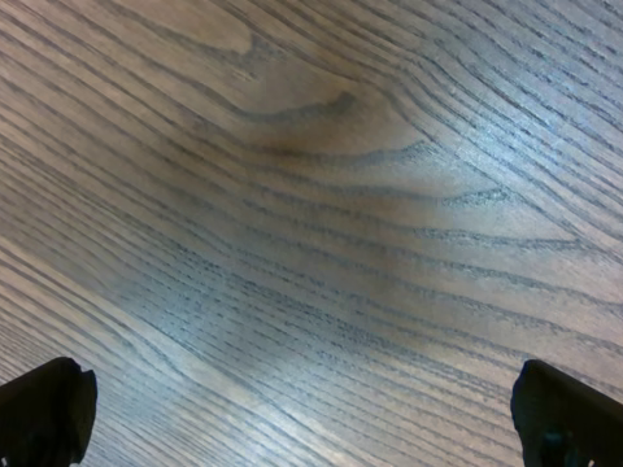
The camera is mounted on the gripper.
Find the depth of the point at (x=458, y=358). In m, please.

Depth: 0.165 m.

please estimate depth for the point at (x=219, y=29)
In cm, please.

Estimated at 13.6 cm.

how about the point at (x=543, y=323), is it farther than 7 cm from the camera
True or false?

true

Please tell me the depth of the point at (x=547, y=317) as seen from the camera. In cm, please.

Approximately 15.8 cm.

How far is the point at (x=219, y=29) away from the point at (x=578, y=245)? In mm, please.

Somewhere around 142 mm.

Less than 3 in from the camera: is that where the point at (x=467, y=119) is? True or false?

false

